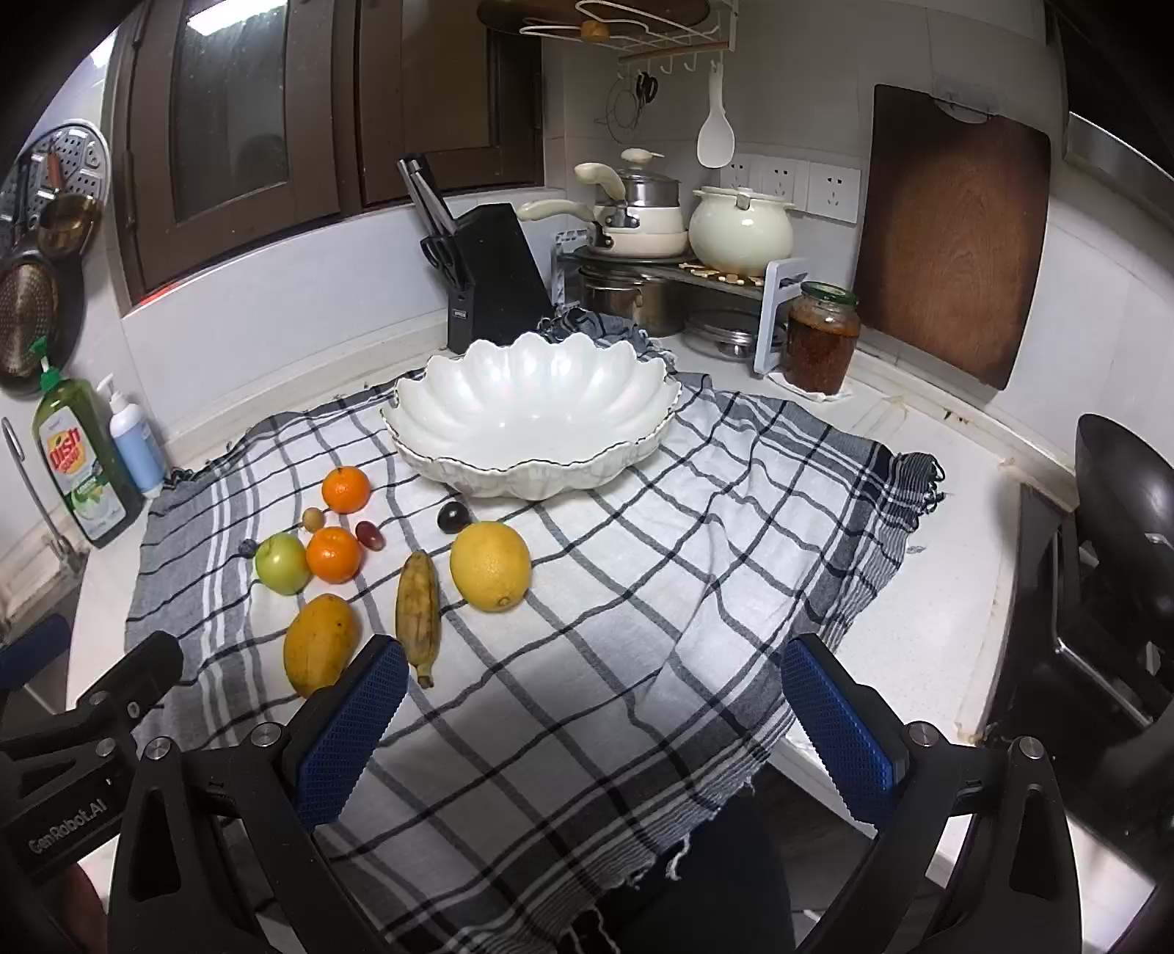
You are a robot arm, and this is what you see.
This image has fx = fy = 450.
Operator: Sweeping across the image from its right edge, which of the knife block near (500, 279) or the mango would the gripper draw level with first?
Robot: The knife block.
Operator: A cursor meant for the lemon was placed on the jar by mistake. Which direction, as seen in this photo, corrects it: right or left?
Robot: Left.
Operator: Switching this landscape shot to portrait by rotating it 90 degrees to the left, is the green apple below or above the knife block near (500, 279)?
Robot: Below.
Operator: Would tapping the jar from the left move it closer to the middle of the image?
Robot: No.
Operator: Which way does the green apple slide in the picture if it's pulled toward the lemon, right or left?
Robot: Right.
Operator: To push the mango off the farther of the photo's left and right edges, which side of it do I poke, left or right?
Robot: Left.
